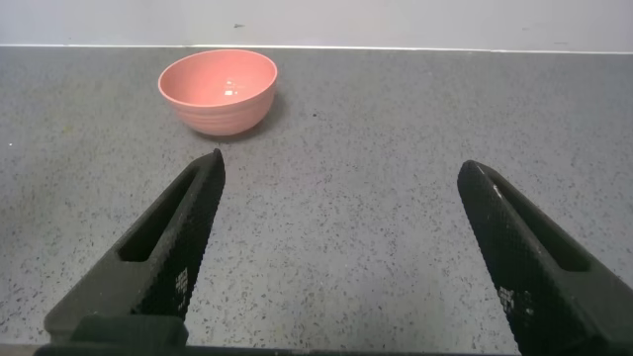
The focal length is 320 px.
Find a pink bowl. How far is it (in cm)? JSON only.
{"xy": [219, 89], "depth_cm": 45.2}
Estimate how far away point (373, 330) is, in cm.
24.8
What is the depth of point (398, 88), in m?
0.510
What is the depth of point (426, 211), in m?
0.332
